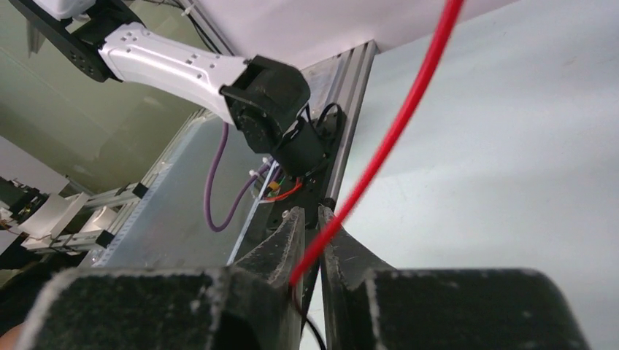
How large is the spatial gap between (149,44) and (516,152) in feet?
1.351

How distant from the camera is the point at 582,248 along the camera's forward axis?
0.678 ft

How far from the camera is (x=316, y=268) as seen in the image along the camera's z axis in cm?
31.2

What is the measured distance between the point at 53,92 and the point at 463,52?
157.9 centimetres

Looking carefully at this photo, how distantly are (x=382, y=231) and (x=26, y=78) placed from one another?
163.7 cm

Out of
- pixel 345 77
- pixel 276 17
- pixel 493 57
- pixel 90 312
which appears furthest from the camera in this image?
pixel 276 17

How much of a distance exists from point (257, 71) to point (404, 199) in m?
0.207

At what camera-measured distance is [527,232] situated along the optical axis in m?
0.231

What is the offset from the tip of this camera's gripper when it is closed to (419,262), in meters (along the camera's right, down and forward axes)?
(0.090, 0.054, 0.111)

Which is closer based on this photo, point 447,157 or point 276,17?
point 447,157

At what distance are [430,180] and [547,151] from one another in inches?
3.85

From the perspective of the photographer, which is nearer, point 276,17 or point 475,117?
point 475,117

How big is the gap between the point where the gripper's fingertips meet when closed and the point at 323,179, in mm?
233

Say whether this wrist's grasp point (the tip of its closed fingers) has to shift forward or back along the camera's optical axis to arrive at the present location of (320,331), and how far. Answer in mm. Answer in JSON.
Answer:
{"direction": "forward", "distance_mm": 116}

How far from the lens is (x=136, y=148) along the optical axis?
1464 millimetres

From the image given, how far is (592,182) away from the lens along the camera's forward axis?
0.229 meters

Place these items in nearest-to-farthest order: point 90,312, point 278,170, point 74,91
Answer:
point 90,312 → point 278,170 → point 74,91

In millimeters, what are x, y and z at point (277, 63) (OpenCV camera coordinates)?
(-37, -122, 339)

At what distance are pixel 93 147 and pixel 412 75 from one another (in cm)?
159.7

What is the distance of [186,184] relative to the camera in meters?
0.610

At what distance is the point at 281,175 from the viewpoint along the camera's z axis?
45.7 cm

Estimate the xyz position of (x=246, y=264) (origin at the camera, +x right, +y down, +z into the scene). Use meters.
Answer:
(-0.016, 0.022, 0.078)

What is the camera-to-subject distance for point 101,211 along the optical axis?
783mm

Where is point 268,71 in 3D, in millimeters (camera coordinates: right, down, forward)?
(-47, -111, 334)

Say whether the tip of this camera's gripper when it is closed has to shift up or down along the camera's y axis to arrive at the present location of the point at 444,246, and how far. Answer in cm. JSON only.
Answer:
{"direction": "down", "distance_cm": 4.1}

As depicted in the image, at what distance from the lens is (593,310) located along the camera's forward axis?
18.4 centimetres
